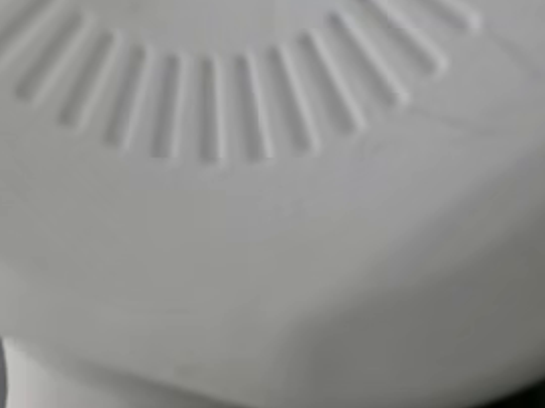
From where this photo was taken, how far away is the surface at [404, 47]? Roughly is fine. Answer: The camera is 5 centimeters from the surface at [404, 47].
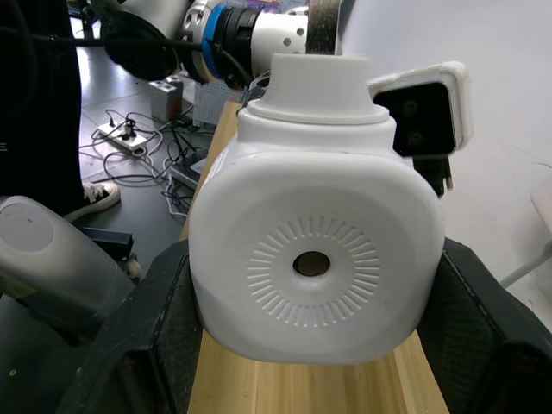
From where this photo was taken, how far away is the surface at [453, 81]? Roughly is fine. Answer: The camera is 15 centimeters from the surface at [453, 81].
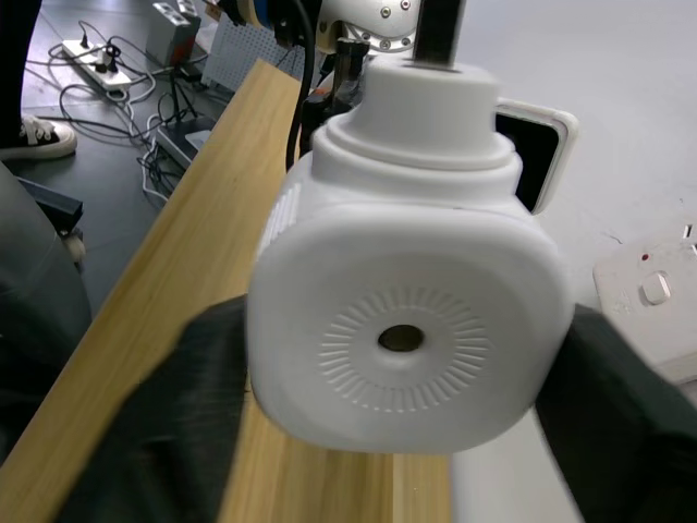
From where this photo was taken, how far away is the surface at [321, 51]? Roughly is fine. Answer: The camera is 28 centimeters from the surface at [321, 51].
